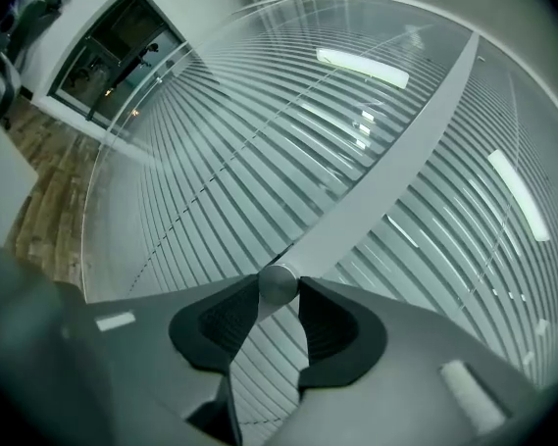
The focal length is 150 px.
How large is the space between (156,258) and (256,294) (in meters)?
0.239

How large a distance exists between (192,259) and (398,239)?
0.252 metres

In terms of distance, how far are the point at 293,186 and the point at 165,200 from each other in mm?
243

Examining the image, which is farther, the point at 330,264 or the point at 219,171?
the point at 219,171

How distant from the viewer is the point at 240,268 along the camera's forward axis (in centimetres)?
17.2

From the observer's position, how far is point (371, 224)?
0.102 m

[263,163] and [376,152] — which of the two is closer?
[376,152]

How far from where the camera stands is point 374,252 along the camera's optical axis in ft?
0.407

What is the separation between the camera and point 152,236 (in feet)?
0.777

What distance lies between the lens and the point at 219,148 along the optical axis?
0.703ft

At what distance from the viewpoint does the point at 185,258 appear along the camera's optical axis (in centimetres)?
20.2

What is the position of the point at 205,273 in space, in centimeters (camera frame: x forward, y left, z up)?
(18.6, 9.9, -7.0)

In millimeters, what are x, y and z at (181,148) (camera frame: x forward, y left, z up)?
(253, 202, 150)

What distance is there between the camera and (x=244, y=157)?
0.636 ft

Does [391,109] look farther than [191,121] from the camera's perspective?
No

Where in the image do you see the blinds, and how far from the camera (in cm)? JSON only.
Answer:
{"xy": [193, 147], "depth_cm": 23.9}

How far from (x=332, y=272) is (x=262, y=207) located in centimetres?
10.5

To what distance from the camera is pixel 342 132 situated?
15.3cm
